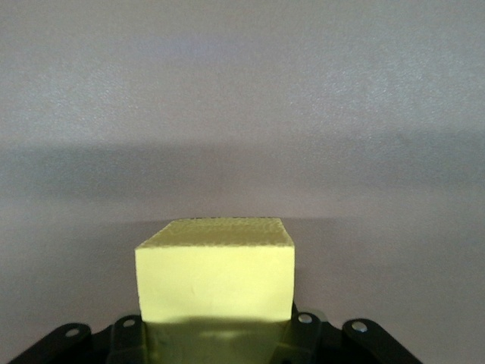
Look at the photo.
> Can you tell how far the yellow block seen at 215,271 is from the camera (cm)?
10.4
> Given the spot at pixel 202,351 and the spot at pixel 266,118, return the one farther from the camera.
spot at pixel 266,118
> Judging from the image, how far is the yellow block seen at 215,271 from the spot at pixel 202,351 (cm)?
3.2
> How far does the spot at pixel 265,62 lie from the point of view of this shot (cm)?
15.0
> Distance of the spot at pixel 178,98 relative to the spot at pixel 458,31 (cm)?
14.6
